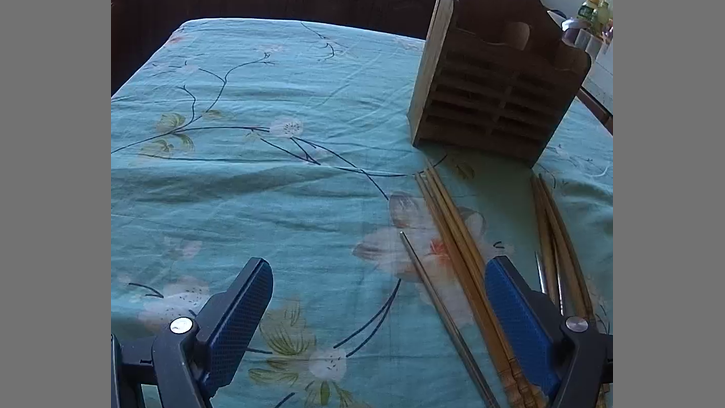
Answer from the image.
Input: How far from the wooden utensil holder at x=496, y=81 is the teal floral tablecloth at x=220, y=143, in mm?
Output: 238 mm
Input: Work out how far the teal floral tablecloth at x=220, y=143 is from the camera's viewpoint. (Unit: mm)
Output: 237 mm
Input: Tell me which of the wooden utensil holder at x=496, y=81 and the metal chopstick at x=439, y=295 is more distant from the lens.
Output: The wooden utensil holder
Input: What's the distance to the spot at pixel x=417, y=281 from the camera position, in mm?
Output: 189 mm
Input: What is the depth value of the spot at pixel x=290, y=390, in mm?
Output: 132 mm
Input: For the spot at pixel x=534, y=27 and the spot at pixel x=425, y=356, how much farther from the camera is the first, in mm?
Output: 84 mm
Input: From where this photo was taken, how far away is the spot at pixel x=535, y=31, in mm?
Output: 241 mm
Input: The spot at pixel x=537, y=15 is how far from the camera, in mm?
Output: 233 mm
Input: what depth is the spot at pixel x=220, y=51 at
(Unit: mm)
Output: 355 mm
